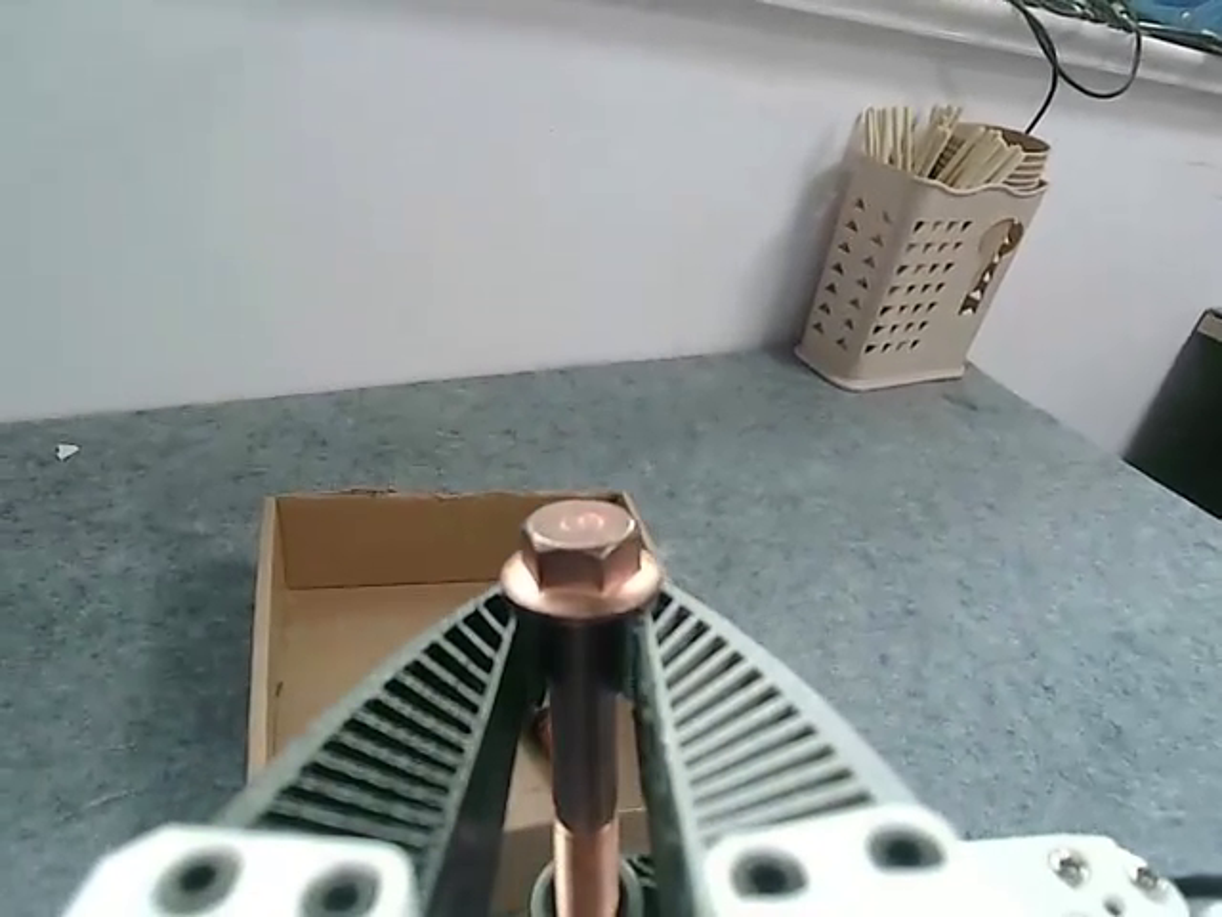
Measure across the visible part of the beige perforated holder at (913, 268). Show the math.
Real size ≈ 15.9 cm
Edge pixels: (888, 387), (943, 186)
Size in pixels = √((943 − 888)² + (387 − 186)²) = 208 px
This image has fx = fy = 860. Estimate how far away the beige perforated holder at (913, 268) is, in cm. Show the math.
Depth = focal length × real size / size in pixels = 860 × 15.9 / 208 = 65.7 cm
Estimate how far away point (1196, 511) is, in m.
0.612
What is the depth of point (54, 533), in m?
0.368
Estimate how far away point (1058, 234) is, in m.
0.811
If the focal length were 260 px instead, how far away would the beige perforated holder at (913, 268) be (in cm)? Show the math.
Depth = focal length × real size / size in pixels = 260 × 15.9 / 208 = 19.9 cm
